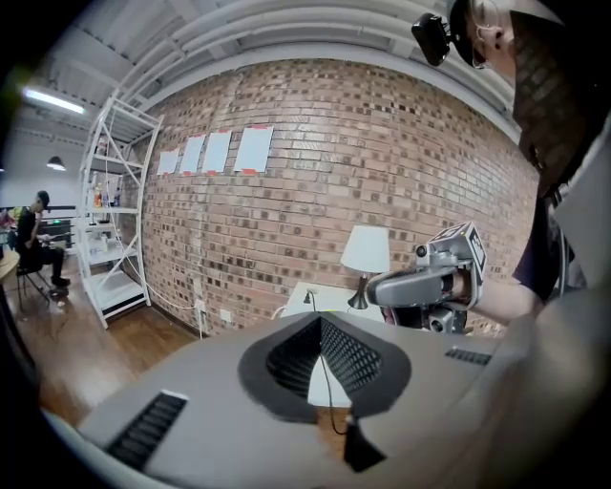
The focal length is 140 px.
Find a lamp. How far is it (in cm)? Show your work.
Position in the image: (366, 249)
Endpoints: (349, 267), (389, 267)
Apparent size = 389 - 349 = 40 px
True size: about 15.4 cm
Depth = focal length * true size / apparent size = 140 * 15.4 / 40 = 53.9 cm
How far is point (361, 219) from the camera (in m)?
0.741
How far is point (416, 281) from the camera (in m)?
0.120
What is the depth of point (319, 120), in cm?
69.6
